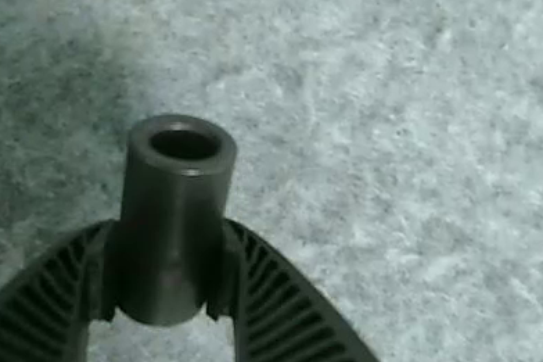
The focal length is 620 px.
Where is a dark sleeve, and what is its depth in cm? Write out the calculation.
Location: (179, 204)
Edge pixels: (157, 325), (182, 115)
Size in pixels = √((182 − 157)² + (325 − 115)²) = 211 px
True size ≈ 4.0 cm
Distance from the camera = focal length × true size / size in pixels = 620 × 4.0 / 211 = 11.8 cm
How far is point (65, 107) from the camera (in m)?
0.15
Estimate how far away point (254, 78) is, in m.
0.17
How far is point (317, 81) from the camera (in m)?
0.17
